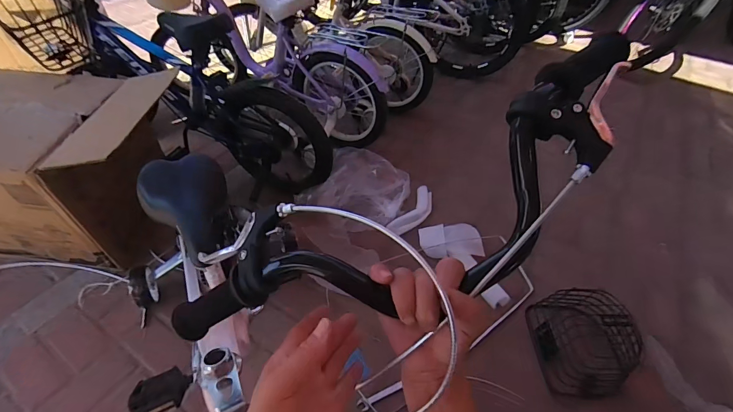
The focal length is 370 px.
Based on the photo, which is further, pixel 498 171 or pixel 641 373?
pixel 498 171

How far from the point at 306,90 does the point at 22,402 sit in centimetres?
119.8

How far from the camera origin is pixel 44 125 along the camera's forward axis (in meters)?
0.818

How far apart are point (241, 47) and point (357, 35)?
0.459 meters

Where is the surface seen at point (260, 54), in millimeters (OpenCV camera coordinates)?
(-531, -756, 1824)

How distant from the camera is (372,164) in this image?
134.3 cm

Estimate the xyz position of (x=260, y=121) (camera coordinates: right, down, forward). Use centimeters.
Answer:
(-32.9, -26.4, 113.6)

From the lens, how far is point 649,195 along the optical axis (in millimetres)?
1530

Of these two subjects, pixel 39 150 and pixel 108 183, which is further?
pixel 108 183

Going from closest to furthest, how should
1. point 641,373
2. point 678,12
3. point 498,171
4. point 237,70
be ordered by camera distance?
1. point 641,373
2. point 498,171
3. point 237,70
4. point 678,12

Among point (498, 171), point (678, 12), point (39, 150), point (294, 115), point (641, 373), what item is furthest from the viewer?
point (678, 12)

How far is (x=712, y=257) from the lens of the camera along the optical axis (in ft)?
4.321

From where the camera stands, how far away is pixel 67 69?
3.298 feet

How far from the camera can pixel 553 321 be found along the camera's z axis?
903mm

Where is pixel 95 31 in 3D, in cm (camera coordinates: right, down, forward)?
(-78.6, -50.6, 106.0)

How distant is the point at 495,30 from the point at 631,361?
5.917ft

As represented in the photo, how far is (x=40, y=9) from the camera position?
1.037 meters

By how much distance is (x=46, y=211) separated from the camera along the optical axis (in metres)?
0.860

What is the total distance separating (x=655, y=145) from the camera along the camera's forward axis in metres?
1.734

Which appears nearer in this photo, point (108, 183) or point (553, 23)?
point (108, 183)

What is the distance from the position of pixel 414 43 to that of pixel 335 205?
76.3 cm

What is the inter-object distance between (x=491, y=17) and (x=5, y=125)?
210.2cm

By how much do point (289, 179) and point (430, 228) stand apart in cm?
49.4
